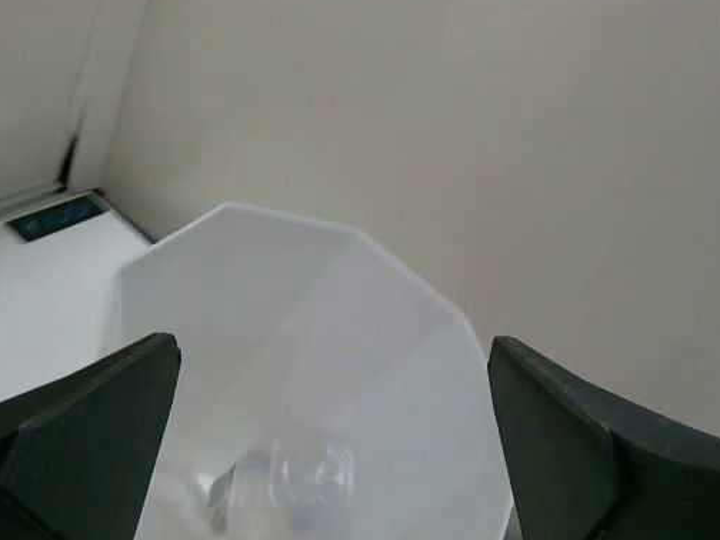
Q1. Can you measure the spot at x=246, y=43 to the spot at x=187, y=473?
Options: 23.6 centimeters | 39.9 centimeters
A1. 39.9 centimeters

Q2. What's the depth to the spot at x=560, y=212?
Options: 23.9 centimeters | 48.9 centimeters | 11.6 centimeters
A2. 48.9 centimeters

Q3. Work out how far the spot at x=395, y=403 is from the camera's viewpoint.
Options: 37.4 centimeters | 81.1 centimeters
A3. 37.4 centimeters

